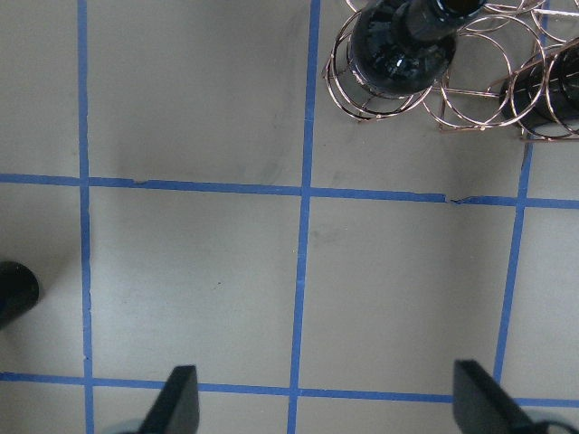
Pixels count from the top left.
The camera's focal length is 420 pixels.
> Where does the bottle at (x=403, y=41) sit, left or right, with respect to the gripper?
right
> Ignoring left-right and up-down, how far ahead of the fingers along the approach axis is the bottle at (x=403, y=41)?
114 mm
